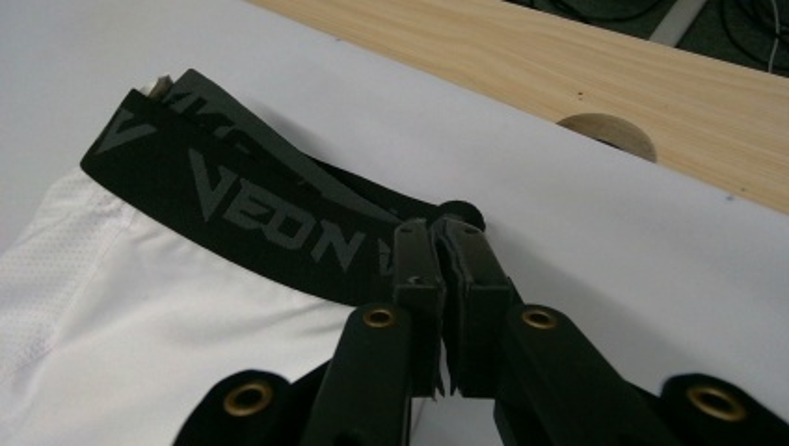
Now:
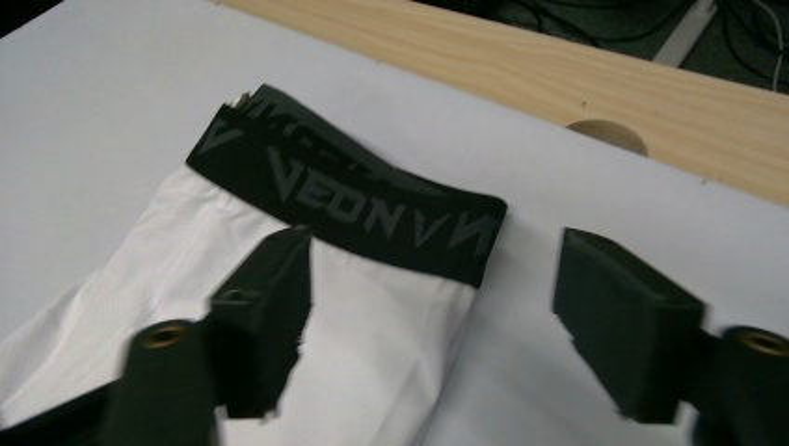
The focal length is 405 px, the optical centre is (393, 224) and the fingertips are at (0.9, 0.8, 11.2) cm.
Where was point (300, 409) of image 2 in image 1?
out of view
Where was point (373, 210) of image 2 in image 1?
[323, 236]
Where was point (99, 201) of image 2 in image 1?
out of view
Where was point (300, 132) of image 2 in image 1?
[235, 137]
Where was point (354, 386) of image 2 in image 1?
out of view
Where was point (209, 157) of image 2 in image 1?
[110, 158]
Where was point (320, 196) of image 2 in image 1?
[256, 214]
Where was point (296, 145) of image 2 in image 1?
[228, 150]
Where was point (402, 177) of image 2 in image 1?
[362, 200]
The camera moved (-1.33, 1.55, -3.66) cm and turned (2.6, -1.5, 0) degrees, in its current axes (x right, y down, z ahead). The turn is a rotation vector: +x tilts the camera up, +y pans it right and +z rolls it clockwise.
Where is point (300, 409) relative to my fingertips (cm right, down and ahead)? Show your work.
Match in image 1: out of view, so can't triangulate
Estimated depth ≈ 15.7 cm
Right of the camera = (x - centre x) · depth / focal length = (300 - 393) · 15.7 / 405 = -3.6 cm
Down from the camera = (y - centre y) · depth / focal length = (409 - 224) · 15.7 / 405 = 7.2 cm
From the fingertips = (right, down, depth) - fingertips = (-3.6, 7.2, 15.7) - (0.9, 0.8, 11.2) = (-4.5, 6.4, 4.5) cm
Between the fingers? no
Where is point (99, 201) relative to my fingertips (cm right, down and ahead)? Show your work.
Match in image 1: out of view, so can't triangulate
Estimated depth ≈ 24.7 cm
Right of the camera ≈ -18.1 cm
Down from the camera ≈ -1.4 cm
From the fingertips = (right, down, depth) - fingertips = (-18.1, -1.4, 24.7) - (0.9, 0.8, 11.2) = (-19.0, -2.2, 13.5) cm
Between the fingers? no
